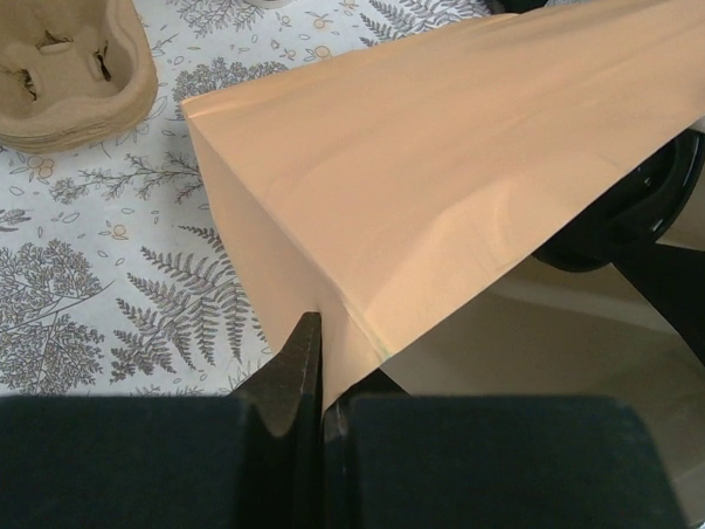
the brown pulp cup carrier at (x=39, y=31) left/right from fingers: left 183 mm
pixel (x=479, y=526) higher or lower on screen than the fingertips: lower
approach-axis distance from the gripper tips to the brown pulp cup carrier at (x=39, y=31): 227 mm
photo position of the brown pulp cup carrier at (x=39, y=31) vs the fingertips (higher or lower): higher
